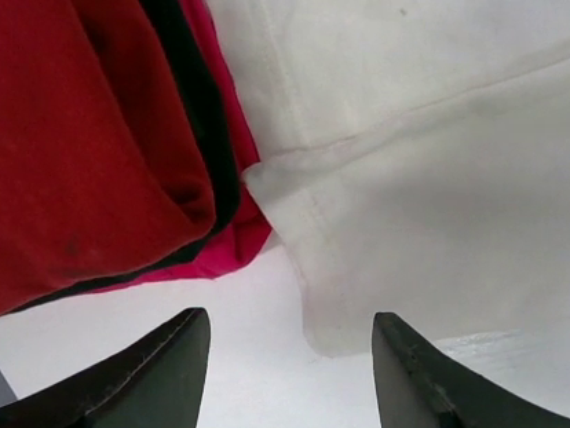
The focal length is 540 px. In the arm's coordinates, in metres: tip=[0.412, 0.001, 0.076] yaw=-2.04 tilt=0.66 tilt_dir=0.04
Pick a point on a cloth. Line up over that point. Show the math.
Cloth: at (41, 168)
Going straight down, the gripper lands at: (349, 261)
Offset right in the picture ≈ -0.054 m
Offset up in the picture ≈ 0.042 m
Picture right, in the arm's axes = (cos(yaw), sin(yaw)) = (cos(-2.04), sin(-2.04)) = (-0.452, -0.892)
Picture up, in the arm's axes = (-sin(yaw), cos(yaw)) = (0.892, -0.452)
Move = offset right × picture right + offset up × picture up = -0.054 × (-0.452, -0.892) + 0.042 × (0.892, -0.452) = (0.062, 0.029) m
Goal = tip + move = (0.412, 0.001) + (0.062, 0.029) = (0.474, 0.030) m
Length of the move = √(0.062² + 0.029²) = 0.068 m
Lined up before moving (within 0.02 m)? 0.068 ≥ 0.02, so no
